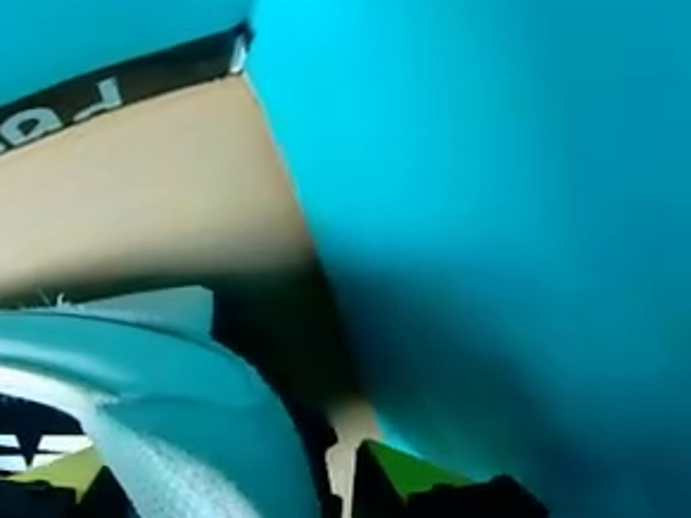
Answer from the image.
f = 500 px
Q: In this photo, does the surface at (x=357, y=288) lie less than 9.8 inches from the point the shot was taken from? Reply YES or NO.
A: YES
Q: Can you tell me which is farther away, the surface at (x=276, y=310) or the surface at (x=492, y=217)?
A: the surface at (x=276, y=310)
Q: Can you tell me whether the surface at (x=414, y=495) or the surface at (x=376, y=295) is closer to the camera?
A: the surface at (x=414, y=495)
Q: What's the camera's distance to the surface at (x=124, y=122) in inches? Roughly is fine.
A: 6 inches
Q: Depth estimate for the surface at (x=22, y=283), please. (Unit: inches) Roughly is fine.
A: 5 inches
Q: Distance from the surface at (x=124, y=122) to the surface at (x=414, y=495) in inches? Roughly is fine.
A: 6 inches
Q: How far is it from the surface at (x=276, y=310) over to the surface at (x=492, y=217) in inches? Roughly is fine.
A: 4 inches
